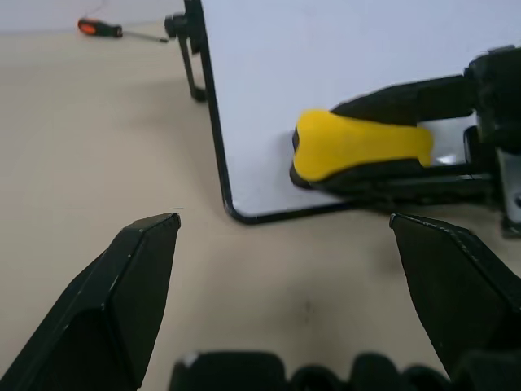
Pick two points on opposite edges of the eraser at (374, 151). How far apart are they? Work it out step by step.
Real span ≈ 6.3 cm
Endpoints: (298, 144), (430, 157)
Apparent span = √((430 - 298)² + (157 - 144)²) = 133 px
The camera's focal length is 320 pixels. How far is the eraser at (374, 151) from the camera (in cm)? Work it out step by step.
Depth = focal length · real span / apparent span = 320 · 6.3 / 133 = 15.2 cm
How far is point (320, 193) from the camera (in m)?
0.17
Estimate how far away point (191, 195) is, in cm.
19.1
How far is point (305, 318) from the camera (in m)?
0.13
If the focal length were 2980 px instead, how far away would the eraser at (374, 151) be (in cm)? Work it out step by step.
Depth = focal length · real span / apparent span = 2980 · 6.3 / 133 = 141.2 cm
